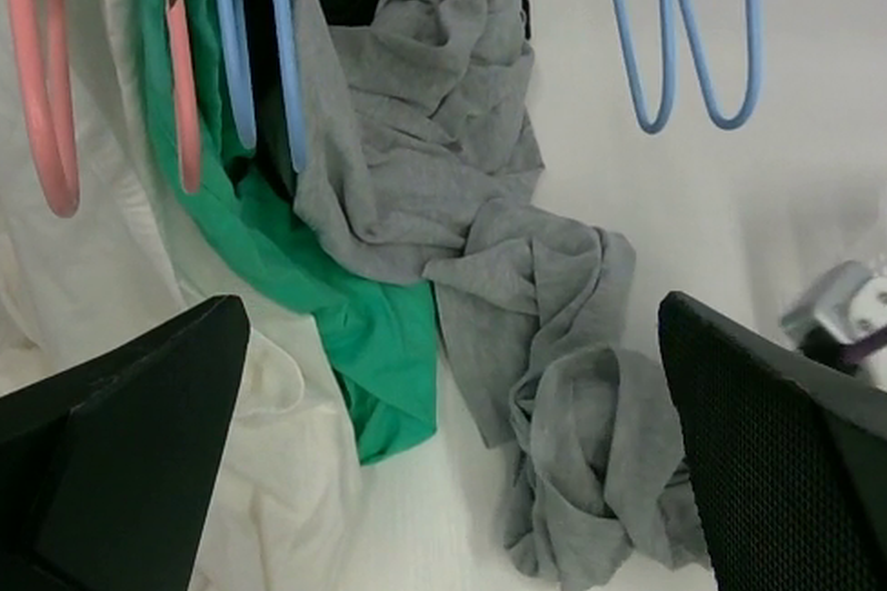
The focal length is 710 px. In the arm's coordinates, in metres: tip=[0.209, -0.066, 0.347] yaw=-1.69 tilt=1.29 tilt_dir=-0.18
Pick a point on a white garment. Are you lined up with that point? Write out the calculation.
White garment: at (88, 280)
Spot straight below the gripper: (346, 451)
Offset right in the image ≈ -0.112 m
Offset up in the image ≈ 0.044 m
Image right, in the arm's axes = (cos(yaw), sin(yaw)) = (cos(-1.69), sin(-1.69)) = (-0.119, -0.993)
Image up, in the arm's axes = (-sin(yaw), cos(yaw)) = (0.993, -0.119)
Move = offset right × image right + offset up × image up = -0.112 × (-0.119, -0.993) + 0.044 × (0.993, -0.119) = (0.057, 0.106) m
Target = tip + move = (0.209, -0.066) + (0.057, 0.106) = (0.266, 0.040) m
Distance to move = √(0.057² + 0.106²) = 0.120 m
Lined up (within 0.02 m)? 0.120 ≥ 0.02, so no
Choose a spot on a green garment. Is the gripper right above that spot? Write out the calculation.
Green garment: at (378, 328)
Spot straight below the gripper: (346, 451)
Offset right in the image ≈ 0.014 m
Offset up in the image ≈ 0.069 m
Image right, in the arm's axes = (cos(yaw), sin(yaw)) = (cos(-1.69), sin(-1.69)) = (-0.119, -0.993)
Image up, in the arm's axes = (-sin(yaw), cos(yaw)) = (0.993, -0.119)
Move = offset right × image right + offset up × image up = 0.014 × (-0.119, -0.993) + 0.069 × (0.993, -0.119) = (0.067, -0.022) m
Target = tip + move = (0.209, -0.066) + (0.067, -0.022) = (0.276, -0.088) m
Distance to move = √(0.067² + (-0.022)²) = 0.071 m
Lined up (within 0.02 m)? 0.071 ≥ 0.02, so no
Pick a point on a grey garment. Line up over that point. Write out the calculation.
Grey garment: at (538, 282)
Spot straight below the gripper: (346, 451)
Offset right in the image ≈ 0.117 m
Offset up in the image ≈ 0.107 m
Image right, in the arm's axes = (cos(yaw), sin(yaw)) = (cos(-1.69), sin(-1.69)) = (-0.119, -0.993)
Image up, in the arm's axes = (-sin(yaw), cos(yaw)) = (0.993, -0.119)
Move = offset right × image right + offset up × image up = 0.117 × (-0.119, -0.993) + 0.107 × (0.993, -0.119) = (0.092, -0.129) m
Target = tip + move = (0.209, -0.066) + (0.092, -0.129) = (0.301, -0.195) m
Distance to move = √(0.092² + (-0.129)²) = 0.158 m
Lined up before moving (within 0.02 m)? 0.158 ≥ 0.02, so no
